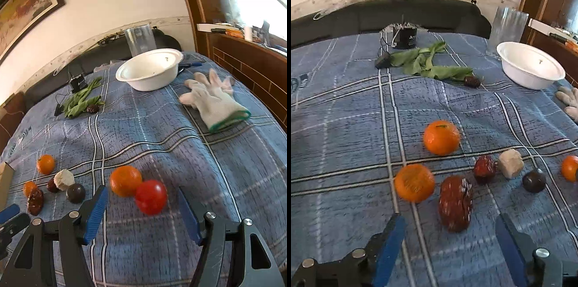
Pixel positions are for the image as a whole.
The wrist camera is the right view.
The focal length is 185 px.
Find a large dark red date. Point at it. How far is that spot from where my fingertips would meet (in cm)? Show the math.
Where the fingertips would meet: pixel (450, 216), depth: about 13.1 cm
Large dark red date: pixel (456, 203), depth: about 13.3 cm
Forward = object depth - fingertip depth = 13.3 - 13.1 = 0.2 cm
Right of the fingertips: about 0.4 cm
Down from the fingertips: about -0.9 cm
Straight-line distance = sqrt(forward^2 + right^2 + down^2) = sqrt(0.2^2 + 0.4^2 + (-0.9)^2) = 1.0 cm
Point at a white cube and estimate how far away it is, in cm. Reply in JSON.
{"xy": [510, 163], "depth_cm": 16.6}
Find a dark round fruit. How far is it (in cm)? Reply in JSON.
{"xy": [534, 180], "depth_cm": 16.7}
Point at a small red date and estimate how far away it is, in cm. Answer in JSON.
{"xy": [484, 169], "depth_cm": 16.6}
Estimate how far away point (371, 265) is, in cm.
6.7
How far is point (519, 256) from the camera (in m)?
0.07
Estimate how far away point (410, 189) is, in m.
0.14
